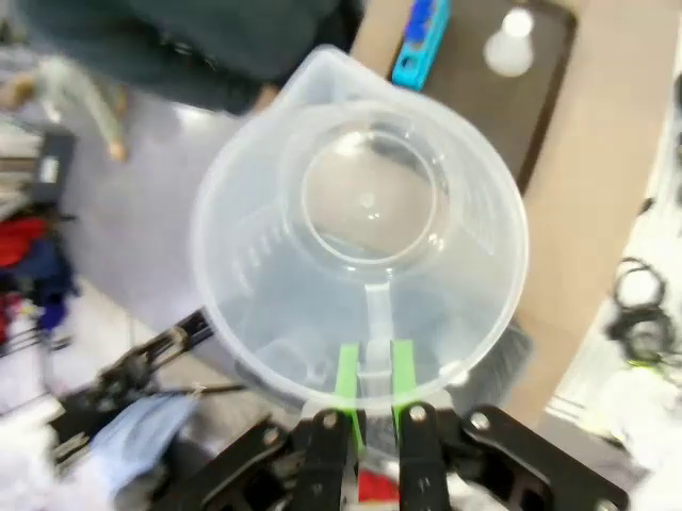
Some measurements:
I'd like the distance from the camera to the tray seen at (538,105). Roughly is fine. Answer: 2 feet
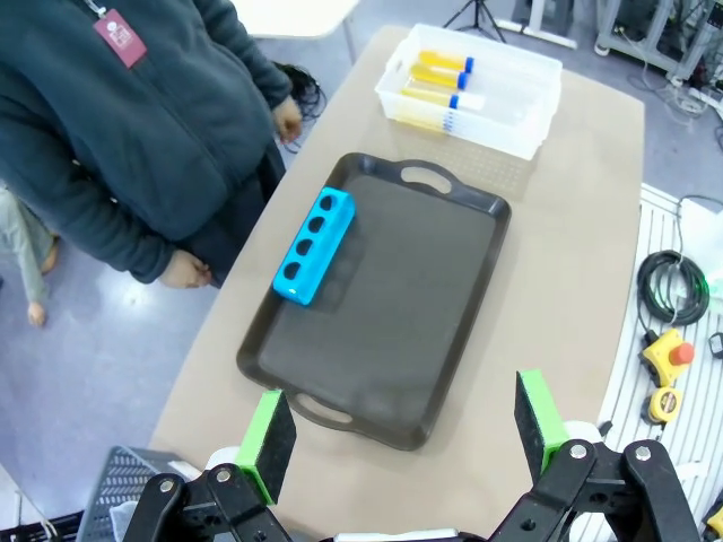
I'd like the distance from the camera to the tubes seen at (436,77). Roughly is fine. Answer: 2 feet
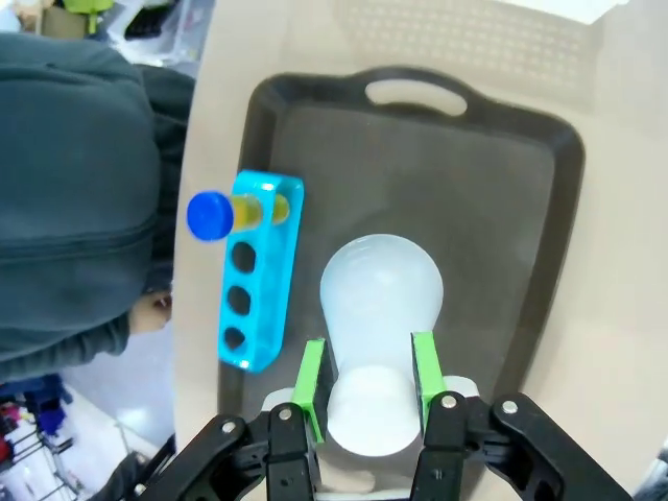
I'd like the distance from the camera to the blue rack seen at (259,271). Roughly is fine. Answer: 1 foot
